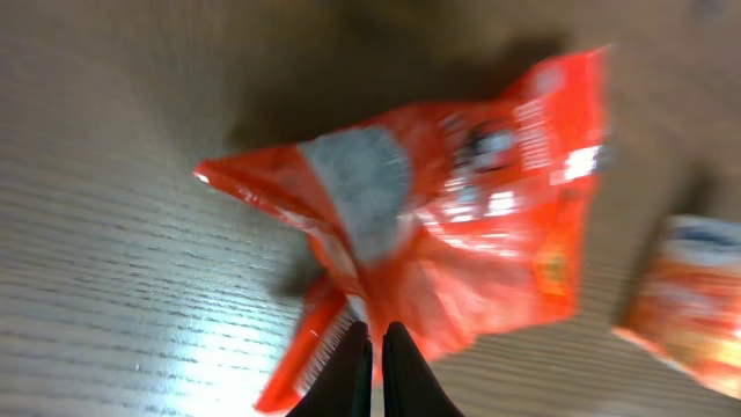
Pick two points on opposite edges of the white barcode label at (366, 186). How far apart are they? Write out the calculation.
Actual span ≈ 3.0 cm
Edges: (333, 204), (409, 164)
Apparent span = √((409 − 333)² + (204 − 164)²) = 86 px
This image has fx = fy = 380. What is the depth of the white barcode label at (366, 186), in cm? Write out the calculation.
Distance = focal length × actual span / apparent span = 380 × 3.0 / 86 = 13.3 cm
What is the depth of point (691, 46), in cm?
18.6
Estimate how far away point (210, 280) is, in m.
0.144
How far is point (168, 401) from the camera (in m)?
0.148
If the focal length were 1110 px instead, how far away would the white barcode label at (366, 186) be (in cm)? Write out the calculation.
Distance = focal length × actual span / apparent span = 1110 × 3.0 / 86 = 38.7 cm
